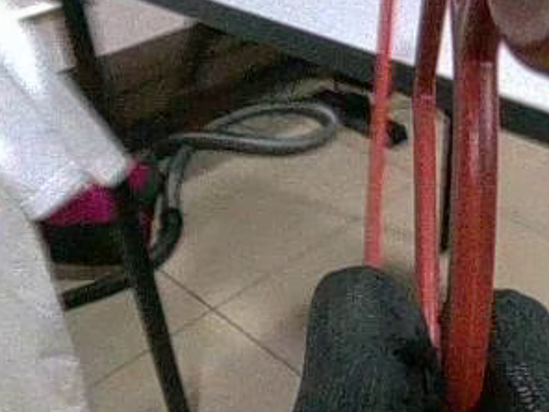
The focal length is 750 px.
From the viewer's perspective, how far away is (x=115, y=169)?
0.595 metres

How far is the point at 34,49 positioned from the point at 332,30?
0.241 m

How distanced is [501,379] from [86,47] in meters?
0.681

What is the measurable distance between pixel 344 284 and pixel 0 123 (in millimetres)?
535

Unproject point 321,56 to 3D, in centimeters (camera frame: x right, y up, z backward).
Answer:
(2.6, 7.9, -40.4)

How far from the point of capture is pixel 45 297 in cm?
69.5

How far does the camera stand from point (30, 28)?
0.560 metres

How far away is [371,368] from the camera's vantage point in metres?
0.067

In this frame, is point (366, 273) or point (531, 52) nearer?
point (531, 52)

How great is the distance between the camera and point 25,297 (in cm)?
69.3

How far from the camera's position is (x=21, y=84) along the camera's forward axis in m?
0.561

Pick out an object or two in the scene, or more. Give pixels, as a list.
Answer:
- red hanger [455,147]

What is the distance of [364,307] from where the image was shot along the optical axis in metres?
0.078

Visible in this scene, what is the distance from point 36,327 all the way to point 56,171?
18.7 cm

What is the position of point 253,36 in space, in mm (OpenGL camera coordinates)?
(-11, 98, -449)

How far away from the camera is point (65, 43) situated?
0.723 meters
